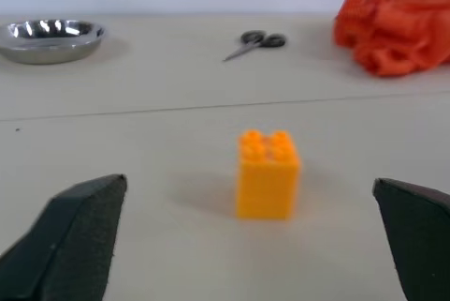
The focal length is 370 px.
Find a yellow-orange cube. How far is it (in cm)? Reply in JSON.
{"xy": [268, 175], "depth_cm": 20.7}
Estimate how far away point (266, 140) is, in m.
0.228
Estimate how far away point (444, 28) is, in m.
0.464
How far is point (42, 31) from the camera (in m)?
0.518
